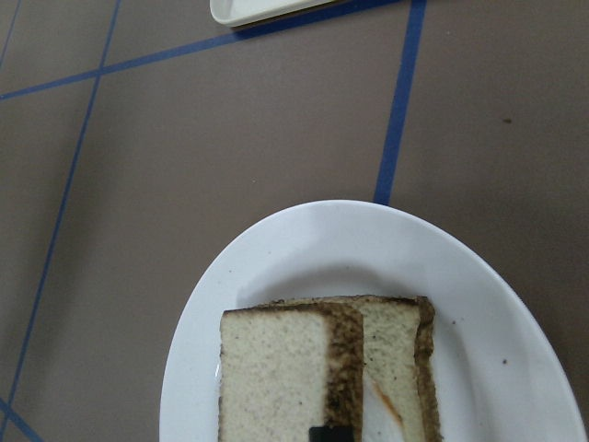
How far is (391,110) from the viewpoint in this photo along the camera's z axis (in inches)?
10.12

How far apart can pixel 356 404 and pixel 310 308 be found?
0.038 m

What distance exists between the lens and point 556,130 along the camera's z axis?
0.660 feet

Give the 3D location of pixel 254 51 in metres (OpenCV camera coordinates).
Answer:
(-0.033, -0.137, 0.346)

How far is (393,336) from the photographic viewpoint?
19.1 centimetres

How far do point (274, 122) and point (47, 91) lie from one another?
457mm

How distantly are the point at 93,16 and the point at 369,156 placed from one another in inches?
19.38

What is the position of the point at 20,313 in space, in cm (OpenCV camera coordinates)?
(-32.3, 11.0, 49.8)

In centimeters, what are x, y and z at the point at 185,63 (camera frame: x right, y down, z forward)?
(-10.5, -14.9, 40.4)

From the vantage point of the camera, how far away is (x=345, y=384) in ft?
0.506

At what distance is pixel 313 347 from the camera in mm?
161

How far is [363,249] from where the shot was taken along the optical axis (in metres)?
0.216

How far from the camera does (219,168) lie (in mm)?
341

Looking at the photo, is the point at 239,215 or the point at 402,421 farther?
the point at 239,215

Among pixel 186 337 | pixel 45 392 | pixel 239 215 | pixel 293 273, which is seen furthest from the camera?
pixel 45 392

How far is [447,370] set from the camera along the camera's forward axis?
0.187 meters

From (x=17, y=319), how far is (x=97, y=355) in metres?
0.186

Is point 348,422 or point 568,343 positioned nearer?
point 348,422

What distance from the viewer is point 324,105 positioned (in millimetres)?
289

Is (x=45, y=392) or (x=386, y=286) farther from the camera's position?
(x=45, y=392)

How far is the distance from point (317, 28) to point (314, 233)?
166mm

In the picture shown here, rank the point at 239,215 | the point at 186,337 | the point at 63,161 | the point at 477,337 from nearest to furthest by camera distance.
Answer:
the point at 477,337
the point at 186,337
the point at 239,215
the point at 63,161
